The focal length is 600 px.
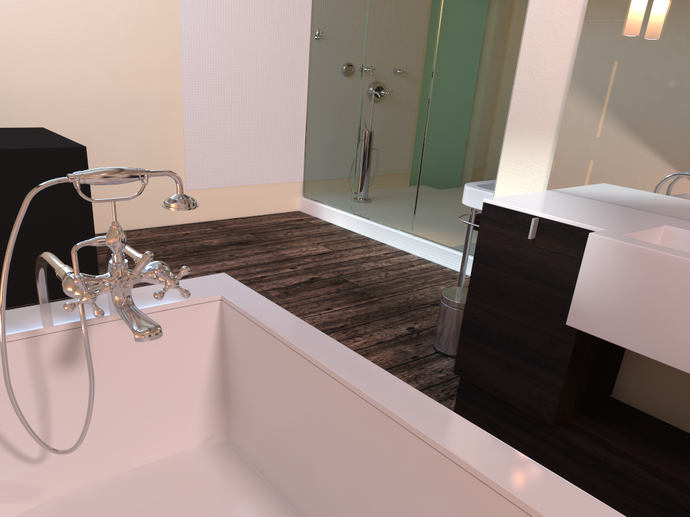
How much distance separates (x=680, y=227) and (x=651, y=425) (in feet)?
2.17

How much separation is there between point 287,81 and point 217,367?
3.65 metres

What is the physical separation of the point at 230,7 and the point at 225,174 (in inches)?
46.7

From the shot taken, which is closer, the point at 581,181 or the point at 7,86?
the point at 581,181

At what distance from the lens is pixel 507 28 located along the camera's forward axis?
3338mm

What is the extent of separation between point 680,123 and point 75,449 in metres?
1.80

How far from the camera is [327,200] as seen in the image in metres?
4.91

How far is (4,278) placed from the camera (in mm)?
1042

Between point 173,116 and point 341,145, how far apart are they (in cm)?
126

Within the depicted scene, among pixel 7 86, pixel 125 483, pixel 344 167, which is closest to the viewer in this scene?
pixel 125 483

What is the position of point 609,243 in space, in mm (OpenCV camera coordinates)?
(670, -99, 1512)

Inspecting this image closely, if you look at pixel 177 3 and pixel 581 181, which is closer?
pixel 581 181

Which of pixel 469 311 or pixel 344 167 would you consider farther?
pixel 344 167

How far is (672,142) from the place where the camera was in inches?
69.6

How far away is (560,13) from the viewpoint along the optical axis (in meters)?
1.99

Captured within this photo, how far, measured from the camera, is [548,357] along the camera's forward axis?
182cm

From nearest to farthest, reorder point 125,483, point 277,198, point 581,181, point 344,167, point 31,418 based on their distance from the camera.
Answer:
point 31,418
point 125,483
point 581,181
point 344,167
point 277,198

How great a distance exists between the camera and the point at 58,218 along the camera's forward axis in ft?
9.60

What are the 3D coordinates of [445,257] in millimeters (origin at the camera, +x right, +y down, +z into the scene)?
(668, -165, 3961)

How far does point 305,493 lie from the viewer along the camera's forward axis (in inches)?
52.0

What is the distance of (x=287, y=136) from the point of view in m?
4.88

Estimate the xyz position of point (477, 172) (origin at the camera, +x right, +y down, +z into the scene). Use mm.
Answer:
(812, -673, 3660)

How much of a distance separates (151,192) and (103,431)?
322cm
